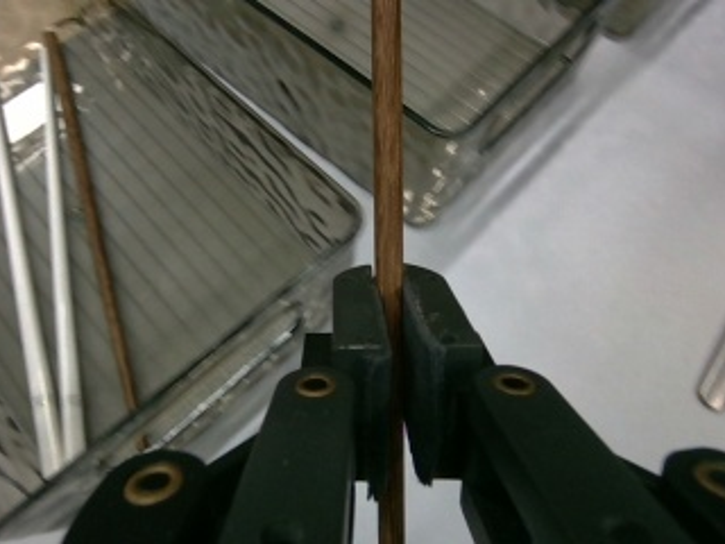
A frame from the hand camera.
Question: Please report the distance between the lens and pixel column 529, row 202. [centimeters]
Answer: 25.9 cm

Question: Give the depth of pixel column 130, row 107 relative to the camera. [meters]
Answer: 0.270 m

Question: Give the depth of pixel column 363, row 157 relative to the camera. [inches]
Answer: 9.1 in

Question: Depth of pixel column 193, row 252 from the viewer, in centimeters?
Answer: 23.9 cm

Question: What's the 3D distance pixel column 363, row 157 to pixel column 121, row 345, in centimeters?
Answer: 14.1 cm

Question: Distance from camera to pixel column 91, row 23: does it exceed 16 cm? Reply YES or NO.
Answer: YES

